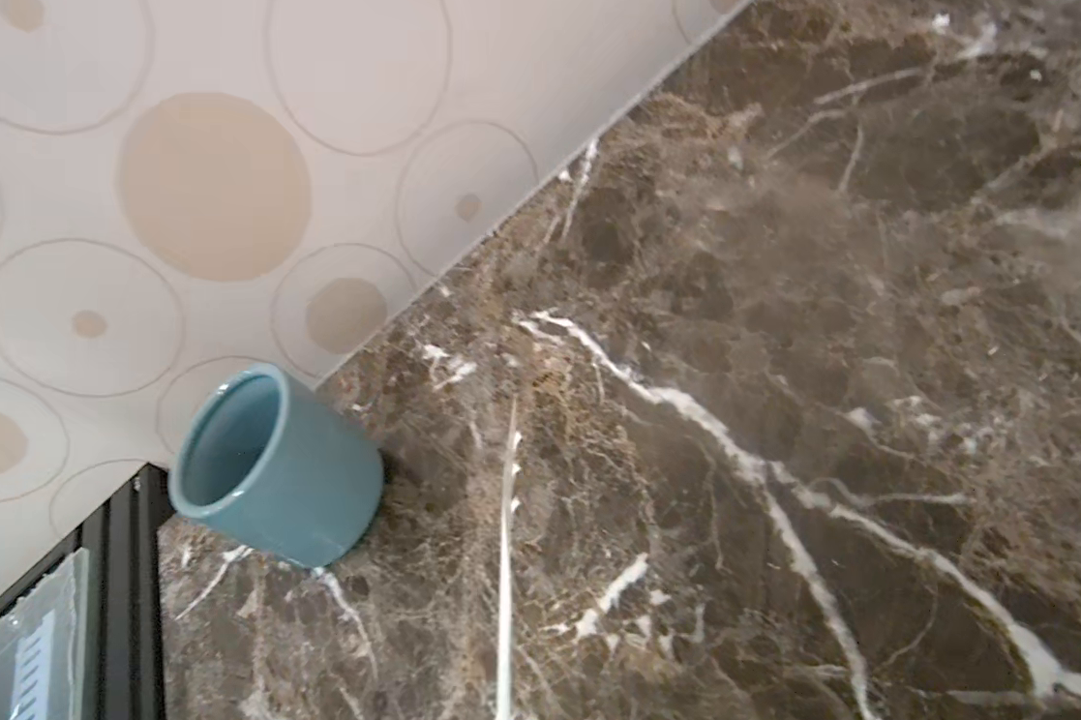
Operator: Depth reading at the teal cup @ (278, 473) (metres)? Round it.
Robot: 0.28 m.
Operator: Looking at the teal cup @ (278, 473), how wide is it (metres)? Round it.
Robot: 0.07 m.
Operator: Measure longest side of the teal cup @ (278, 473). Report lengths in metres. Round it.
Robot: 0.10 m.
